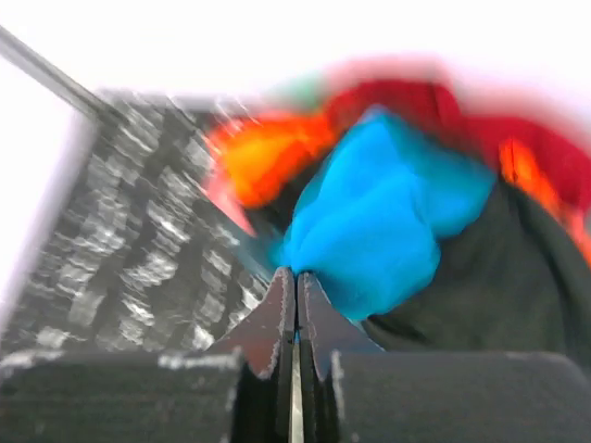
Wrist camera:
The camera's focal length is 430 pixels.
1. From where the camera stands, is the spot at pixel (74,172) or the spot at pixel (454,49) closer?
the spot at pixel (454,49)
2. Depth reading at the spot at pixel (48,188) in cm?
73.0 centimetres
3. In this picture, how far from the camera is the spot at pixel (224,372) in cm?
3.5 centimetres
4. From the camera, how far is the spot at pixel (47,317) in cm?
63.8 centimetres
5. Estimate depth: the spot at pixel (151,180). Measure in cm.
66.8 centimetres
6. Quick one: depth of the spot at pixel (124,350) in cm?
58.3 centimetres
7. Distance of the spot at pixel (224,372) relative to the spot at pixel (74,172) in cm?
78.7 centimetres
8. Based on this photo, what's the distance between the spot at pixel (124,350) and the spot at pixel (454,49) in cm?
54.7 centimetres
